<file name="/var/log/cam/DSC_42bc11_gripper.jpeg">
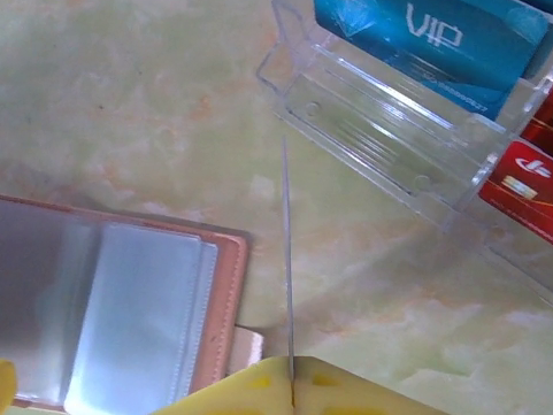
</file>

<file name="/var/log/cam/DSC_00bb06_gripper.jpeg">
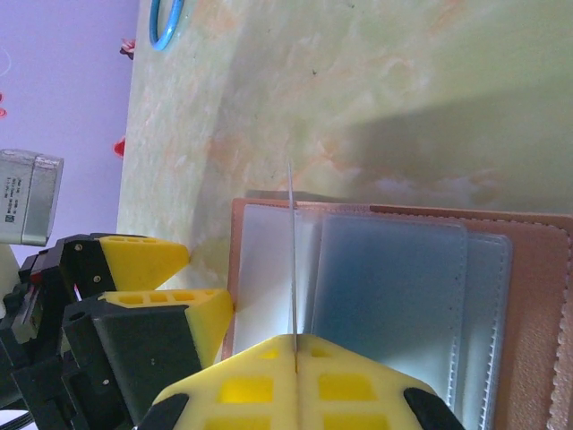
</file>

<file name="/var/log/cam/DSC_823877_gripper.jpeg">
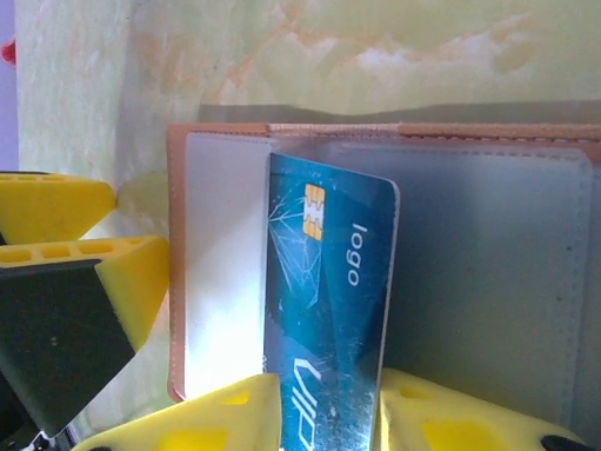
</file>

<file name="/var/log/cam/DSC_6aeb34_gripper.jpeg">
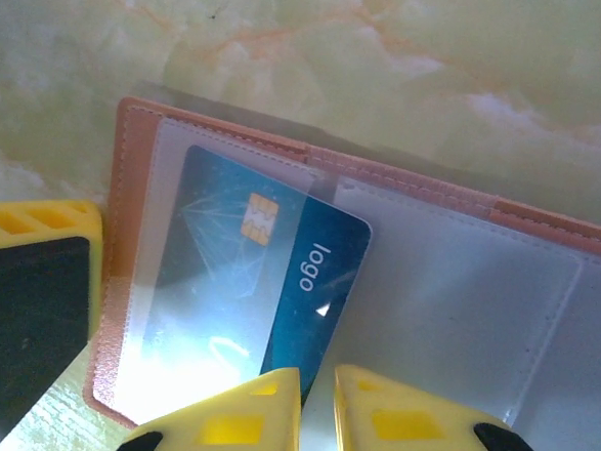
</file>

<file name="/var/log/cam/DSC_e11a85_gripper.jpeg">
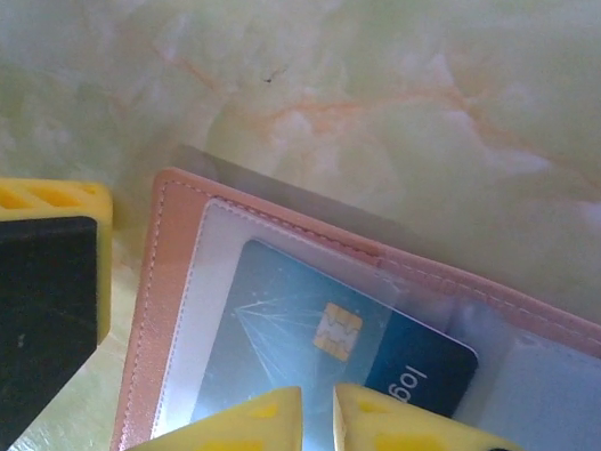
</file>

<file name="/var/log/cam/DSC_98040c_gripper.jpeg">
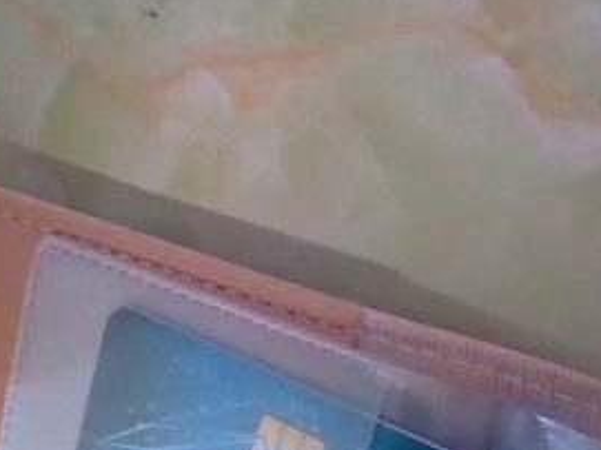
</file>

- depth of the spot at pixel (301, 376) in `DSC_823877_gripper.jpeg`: 100 millimeters.
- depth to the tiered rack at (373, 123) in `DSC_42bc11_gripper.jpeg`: 204 millimeters.
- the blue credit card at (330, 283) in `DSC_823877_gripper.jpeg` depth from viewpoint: 90 millimeters.
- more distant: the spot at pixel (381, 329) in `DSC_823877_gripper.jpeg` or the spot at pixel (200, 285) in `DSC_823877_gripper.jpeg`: The spot at pixel (200, 285) in `DSC_823877_gripper.jpeg`.
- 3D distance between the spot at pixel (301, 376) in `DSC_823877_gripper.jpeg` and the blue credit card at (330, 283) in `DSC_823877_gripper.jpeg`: 24 millimeters.
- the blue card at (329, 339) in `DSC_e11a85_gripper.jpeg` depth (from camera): 100 millimeters.
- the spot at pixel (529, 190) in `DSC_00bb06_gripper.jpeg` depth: 84 millimeters.
